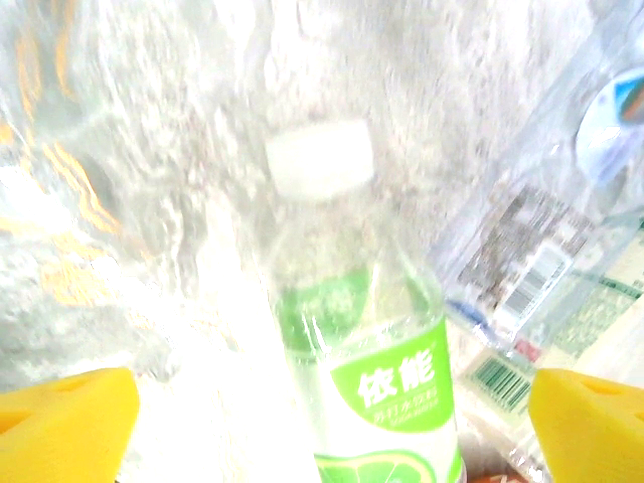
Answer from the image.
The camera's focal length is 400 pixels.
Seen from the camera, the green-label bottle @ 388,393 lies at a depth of 123 millimetres.
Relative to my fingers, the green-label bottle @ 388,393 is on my right.
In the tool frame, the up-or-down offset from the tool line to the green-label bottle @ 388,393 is 24 millimetres down.
